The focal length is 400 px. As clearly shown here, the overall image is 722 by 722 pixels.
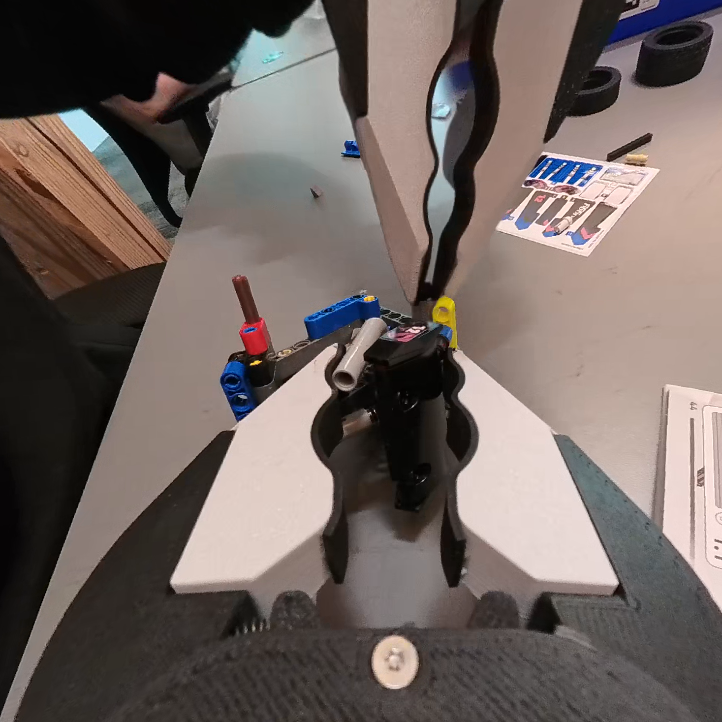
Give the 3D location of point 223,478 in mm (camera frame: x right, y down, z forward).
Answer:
(-27, 24, 82)

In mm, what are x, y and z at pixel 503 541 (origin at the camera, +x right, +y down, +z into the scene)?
(25, 31, 64)

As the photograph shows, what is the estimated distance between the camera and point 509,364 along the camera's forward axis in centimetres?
18.9

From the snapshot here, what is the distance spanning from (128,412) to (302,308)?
12.6 centimetres

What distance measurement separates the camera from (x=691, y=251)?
0.19 meters

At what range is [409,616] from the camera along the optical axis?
13.9 centimetres

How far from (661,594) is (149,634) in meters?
0.08

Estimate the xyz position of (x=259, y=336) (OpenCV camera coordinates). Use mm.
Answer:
(-32, -7, 135)

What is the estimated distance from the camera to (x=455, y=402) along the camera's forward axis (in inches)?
3.98

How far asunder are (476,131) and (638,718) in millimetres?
153

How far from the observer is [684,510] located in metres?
0.12

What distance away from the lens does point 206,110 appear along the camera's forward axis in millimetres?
1058

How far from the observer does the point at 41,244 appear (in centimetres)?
74.0

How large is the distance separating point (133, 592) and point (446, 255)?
131 mm

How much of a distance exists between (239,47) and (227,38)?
15mm

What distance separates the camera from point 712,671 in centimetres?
4.6

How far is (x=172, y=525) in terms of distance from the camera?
0.237 feet

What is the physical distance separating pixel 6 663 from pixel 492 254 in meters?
0.32
